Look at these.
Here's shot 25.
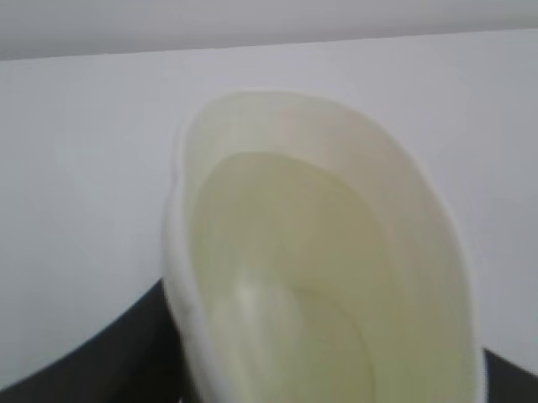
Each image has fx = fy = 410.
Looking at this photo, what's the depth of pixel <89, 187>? It's roughly 22.9 centimetres from the lens.
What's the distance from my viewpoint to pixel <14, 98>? Somewhere near 28.1 centimetres.
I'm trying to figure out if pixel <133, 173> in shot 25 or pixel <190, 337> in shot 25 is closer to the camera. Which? Pixel <190, 337> in shot 25 is in front.
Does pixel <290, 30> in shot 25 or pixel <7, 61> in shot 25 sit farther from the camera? Pixel <290, 30> in shot 25 is deeper.
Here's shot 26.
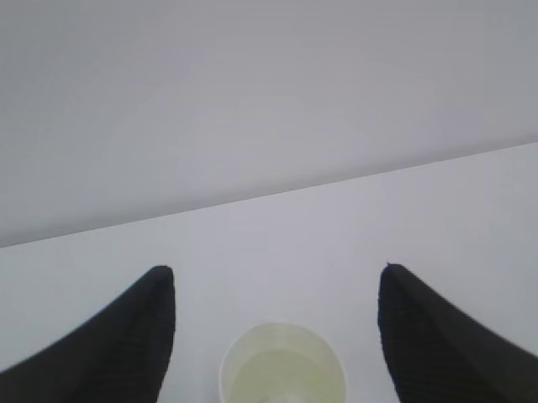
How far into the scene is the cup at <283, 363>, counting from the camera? I'd say 26.3 centimetres.
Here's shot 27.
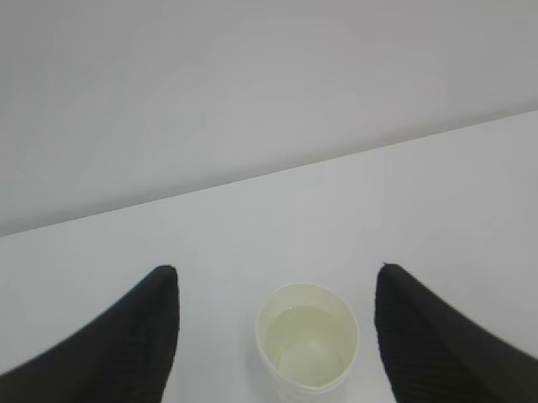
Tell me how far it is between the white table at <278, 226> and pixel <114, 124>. About 21.3 centimetres apart.
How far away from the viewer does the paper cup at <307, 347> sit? That's 33.6 centimetres.
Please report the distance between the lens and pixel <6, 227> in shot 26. 45.4 centimetres, roughly.
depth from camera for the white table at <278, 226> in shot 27 47.2 centimetres or so.
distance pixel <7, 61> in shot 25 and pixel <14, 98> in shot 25 About 5.2 centimetres.
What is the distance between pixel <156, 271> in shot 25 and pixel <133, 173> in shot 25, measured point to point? About 7.0 centimetres.
